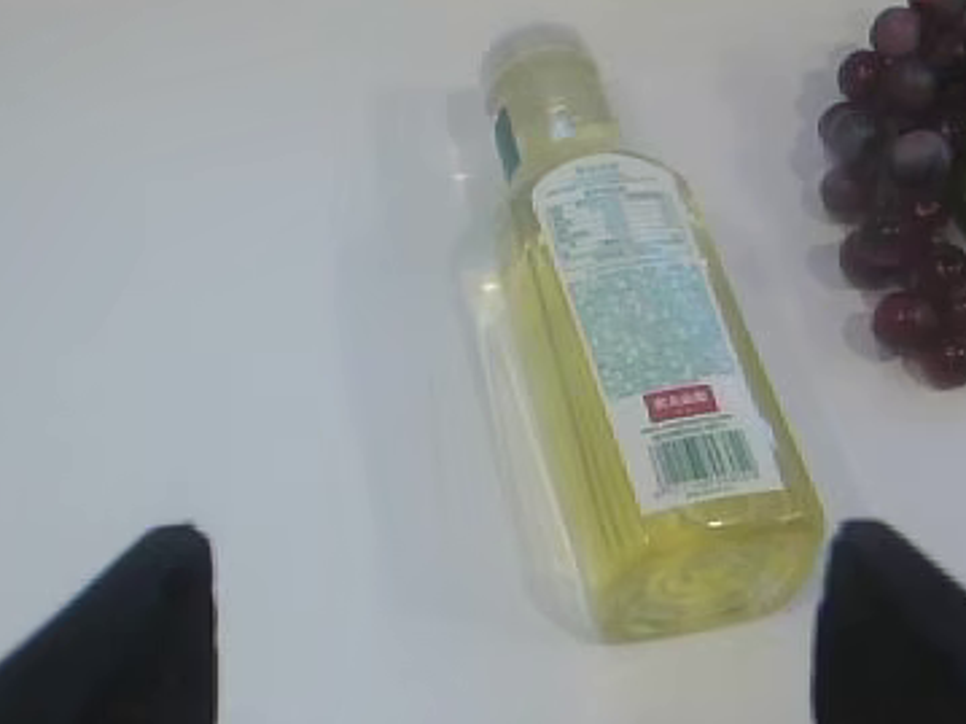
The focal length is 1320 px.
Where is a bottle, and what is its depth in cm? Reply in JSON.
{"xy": [671, 458], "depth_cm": 33.1}
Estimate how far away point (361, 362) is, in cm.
42.0
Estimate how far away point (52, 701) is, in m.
0.086
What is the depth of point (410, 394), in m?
0.412
